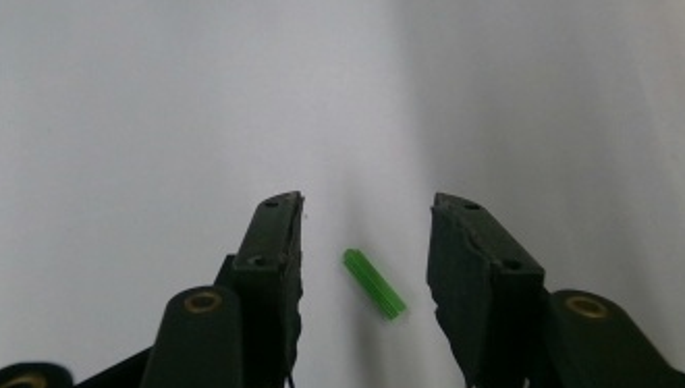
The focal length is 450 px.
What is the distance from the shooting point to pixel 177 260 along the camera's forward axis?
0.15 meters

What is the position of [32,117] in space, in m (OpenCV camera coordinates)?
(-0.114, -0.028, 0.160)

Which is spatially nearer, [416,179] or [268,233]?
[268,233]

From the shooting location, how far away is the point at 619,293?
0.489 ft

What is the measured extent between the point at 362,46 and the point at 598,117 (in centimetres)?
8.8

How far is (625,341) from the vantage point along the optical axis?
0.206 feet

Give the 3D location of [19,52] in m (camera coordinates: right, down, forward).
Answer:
(-0.123, -0.054, 0.166)

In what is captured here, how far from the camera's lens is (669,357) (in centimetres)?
14.5

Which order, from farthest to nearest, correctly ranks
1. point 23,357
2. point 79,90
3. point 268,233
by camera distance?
point 79,90 → point 23,357 → point 268,233

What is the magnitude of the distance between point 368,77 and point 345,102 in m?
0.01

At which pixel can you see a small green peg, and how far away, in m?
(374, 283), 0.143 m

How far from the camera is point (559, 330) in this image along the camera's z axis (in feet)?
0.21

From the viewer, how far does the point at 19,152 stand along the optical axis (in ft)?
0.51

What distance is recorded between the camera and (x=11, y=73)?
164mm

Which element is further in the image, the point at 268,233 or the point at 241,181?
the point at 241,181

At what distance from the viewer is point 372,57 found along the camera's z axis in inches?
6.59

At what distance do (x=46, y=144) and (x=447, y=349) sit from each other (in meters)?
0.16

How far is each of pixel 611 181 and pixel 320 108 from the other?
4.06 inches
